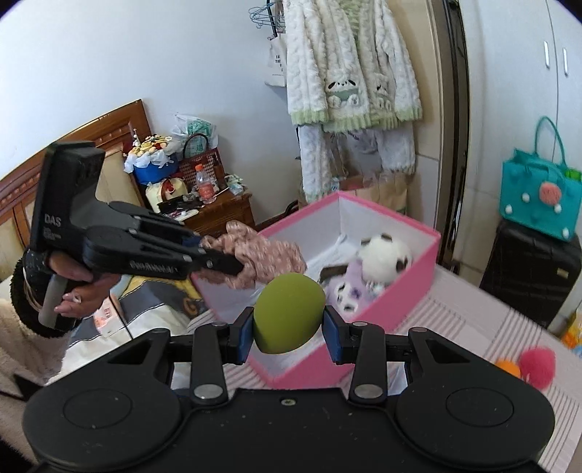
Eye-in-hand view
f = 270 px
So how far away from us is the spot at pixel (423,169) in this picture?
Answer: 1.169m.
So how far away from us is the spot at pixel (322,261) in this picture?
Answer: 0.493m.
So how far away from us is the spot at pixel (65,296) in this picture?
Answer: 0.182m.
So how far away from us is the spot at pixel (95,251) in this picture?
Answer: 0.157m.
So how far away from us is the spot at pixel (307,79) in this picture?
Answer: 0.775m.
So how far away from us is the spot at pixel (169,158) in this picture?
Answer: 1.072m.
